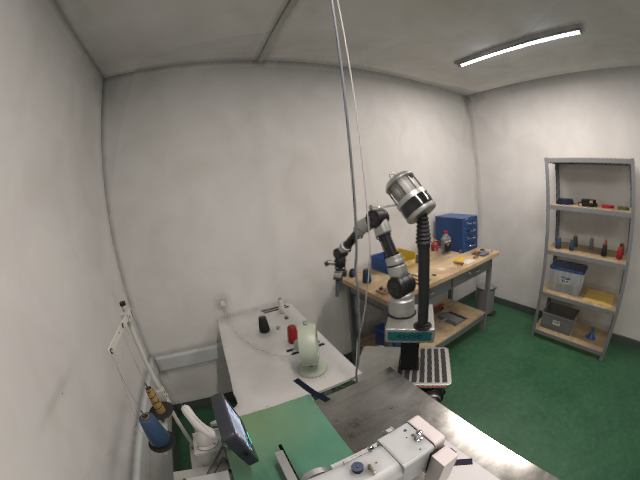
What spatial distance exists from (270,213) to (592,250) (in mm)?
2961

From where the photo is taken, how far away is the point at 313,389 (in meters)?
1.063

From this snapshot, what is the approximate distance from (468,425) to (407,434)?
1.398 feet

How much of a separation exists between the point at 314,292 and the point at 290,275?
0.862 ft

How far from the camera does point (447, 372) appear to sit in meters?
1.228

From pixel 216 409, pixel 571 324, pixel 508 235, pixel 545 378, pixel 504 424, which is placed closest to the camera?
pixel 216 409

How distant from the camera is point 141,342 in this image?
1563mm

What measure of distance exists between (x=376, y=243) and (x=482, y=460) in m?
1.943

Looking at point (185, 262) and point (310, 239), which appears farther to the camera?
point (310, 239)

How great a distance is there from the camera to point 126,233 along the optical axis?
1480 mm

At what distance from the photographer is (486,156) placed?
272.6cm

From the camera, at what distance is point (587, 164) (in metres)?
1.590

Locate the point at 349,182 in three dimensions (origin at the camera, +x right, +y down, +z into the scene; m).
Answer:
(0.242, -0.472, 2.155)

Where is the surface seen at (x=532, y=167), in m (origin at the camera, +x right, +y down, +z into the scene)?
(2.319, -0.791, 2.199)

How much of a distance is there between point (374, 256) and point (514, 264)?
192.3cm

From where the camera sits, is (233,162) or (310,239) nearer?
(233,162)

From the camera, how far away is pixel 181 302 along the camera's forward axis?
170.3 centimetres

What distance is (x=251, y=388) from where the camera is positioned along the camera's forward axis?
1.091 meters

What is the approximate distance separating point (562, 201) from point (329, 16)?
7.935 feet

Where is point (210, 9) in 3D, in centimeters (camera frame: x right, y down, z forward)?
(-57.5, -121.0, 95.0)

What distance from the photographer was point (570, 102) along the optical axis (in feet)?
5.115

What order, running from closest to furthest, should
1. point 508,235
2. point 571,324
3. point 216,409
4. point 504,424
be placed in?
1. point 216,409
2. point 504,424
3. point 571,324
4. point 508,235

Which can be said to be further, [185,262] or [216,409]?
[185,262]
